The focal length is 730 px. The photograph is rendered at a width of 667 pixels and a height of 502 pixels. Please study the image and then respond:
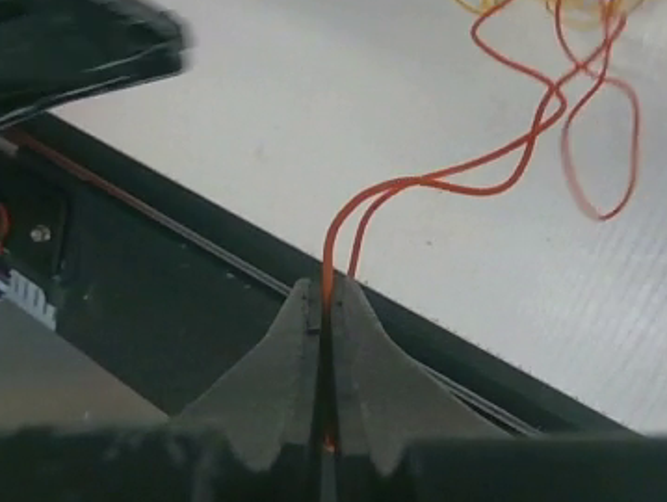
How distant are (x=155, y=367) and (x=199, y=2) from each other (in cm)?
24.9

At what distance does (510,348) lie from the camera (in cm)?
38.1

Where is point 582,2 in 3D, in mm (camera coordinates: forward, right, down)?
(318, 112, -111)

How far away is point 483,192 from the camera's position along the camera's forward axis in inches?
14.35

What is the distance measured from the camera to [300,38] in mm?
393

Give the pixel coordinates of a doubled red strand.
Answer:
(480, 168)

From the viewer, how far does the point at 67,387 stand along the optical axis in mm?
568

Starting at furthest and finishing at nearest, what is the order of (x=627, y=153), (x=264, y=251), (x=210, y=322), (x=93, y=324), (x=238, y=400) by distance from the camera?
(x=93, y=324) > (x=210, y=322) > (x=264, y=251) > (x=627, y=153) > (x=238, y=400)

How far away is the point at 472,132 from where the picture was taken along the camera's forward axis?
359mm

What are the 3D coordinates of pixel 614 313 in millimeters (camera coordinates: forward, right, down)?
(349, 134, 30)

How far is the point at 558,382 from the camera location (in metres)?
0.372

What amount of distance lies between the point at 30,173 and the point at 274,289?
0.213m

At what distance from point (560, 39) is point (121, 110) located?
28.4 centimetres

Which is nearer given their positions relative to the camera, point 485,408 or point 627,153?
point 627,153

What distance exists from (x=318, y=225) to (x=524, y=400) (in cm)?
14.7

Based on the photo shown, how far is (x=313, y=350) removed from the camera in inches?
4.07

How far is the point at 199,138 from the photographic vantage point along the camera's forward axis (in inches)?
17.54

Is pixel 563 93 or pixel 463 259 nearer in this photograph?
pixel 563 93
